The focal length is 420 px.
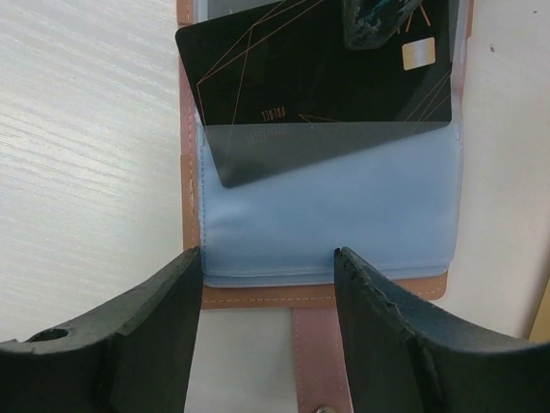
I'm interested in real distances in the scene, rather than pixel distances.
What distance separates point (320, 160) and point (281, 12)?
4.9 centimetres

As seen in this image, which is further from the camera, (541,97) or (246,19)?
(541,97)

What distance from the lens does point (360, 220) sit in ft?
0.494

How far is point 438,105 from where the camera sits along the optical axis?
14.5cm

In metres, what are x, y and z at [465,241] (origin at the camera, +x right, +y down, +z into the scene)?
(0.078, 0.014, 0.170)

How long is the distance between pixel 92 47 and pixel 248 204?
0.073 m

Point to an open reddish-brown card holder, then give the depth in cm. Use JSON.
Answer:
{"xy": [327, 225], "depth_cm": 14.9}

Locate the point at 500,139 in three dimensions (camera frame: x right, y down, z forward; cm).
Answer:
(8.9, -2.6, 16.4)

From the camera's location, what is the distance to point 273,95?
0.136 metres

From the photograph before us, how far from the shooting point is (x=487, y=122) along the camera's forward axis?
6.39 inches

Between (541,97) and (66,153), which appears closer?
(66,153)

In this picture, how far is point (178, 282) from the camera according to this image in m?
0.110

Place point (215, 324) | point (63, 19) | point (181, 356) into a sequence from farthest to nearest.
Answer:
point (215, 324), point (63, 19), point (181, 356)

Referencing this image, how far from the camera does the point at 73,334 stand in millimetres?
73

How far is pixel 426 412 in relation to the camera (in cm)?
6.1

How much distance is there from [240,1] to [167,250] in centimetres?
8.8

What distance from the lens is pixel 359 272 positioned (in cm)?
11.5

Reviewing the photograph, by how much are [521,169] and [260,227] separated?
10.9cm
